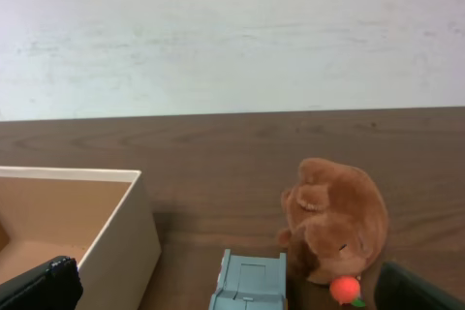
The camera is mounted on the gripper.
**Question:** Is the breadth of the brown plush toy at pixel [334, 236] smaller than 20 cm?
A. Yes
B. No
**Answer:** A

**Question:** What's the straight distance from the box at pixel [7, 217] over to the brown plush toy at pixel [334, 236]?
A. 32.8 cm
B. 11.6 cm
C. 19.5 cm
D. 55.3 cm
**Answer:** A

